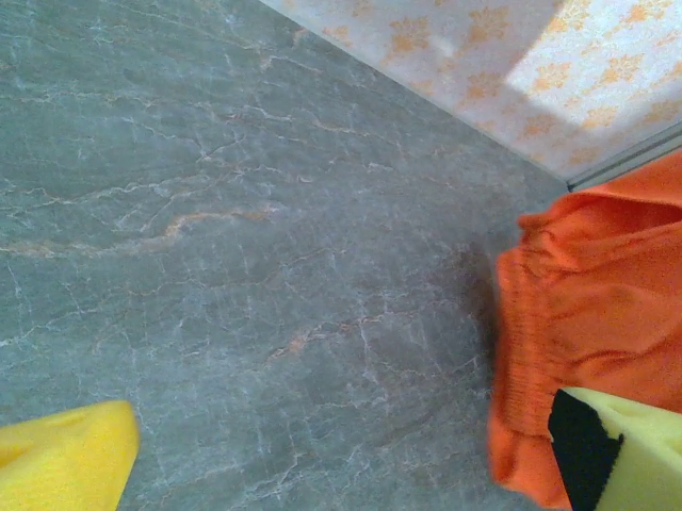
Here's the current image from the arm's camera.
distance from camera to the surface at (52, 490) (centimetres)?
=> 6.9 centimeters
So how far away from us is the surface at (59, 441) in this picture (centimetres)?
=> 7.2 centimeters
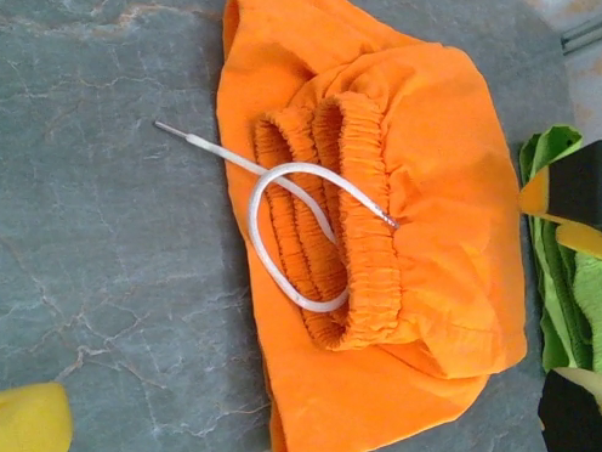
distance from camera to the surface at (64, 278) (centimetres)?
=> 21.9 centimeters
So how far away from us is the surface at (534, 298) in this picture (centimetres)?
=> 50.8 centimeters
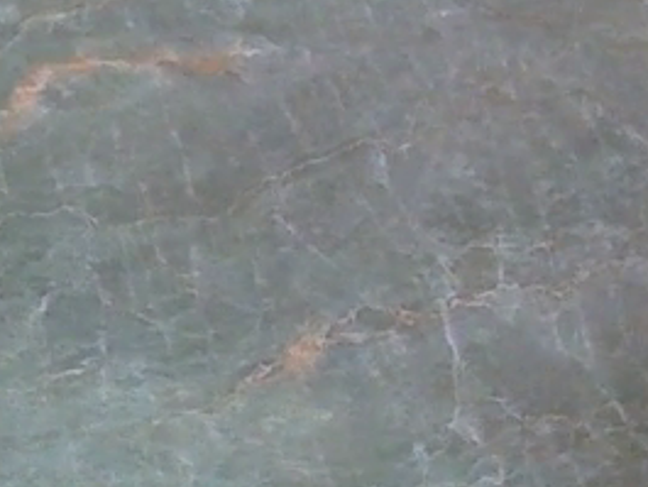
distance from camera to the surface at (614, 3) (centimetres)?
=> 46.7 centimeters
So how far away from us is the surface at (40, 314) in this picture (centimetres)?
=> 26.4 centimeters
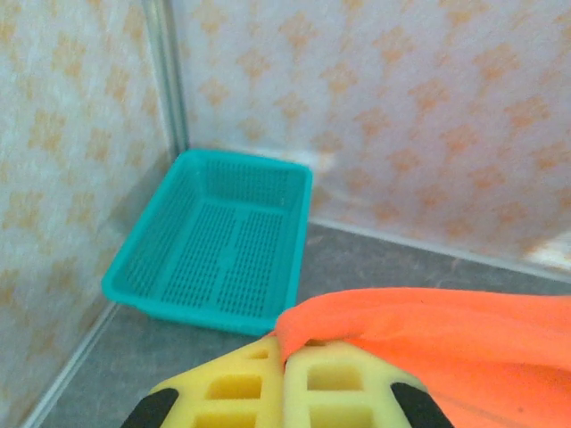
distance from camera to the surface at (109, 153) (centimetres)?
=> 52.5 centimeters
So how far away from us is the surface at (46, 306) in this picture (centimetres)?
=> 47.1 centimeters
